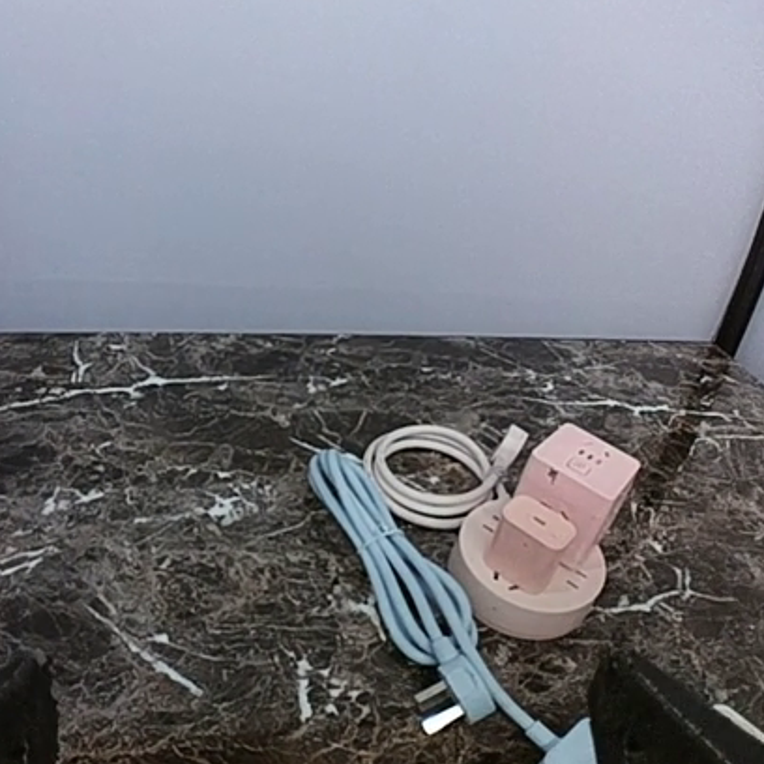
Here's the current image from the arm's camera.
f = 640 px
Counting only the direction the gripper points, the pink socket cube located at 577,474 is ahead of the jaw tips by 23.3 cm.
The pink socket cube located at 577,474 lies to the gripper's right.
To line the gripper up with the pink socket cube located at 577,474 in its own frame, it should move 14.8 cm to the right and 11.7 cm down.
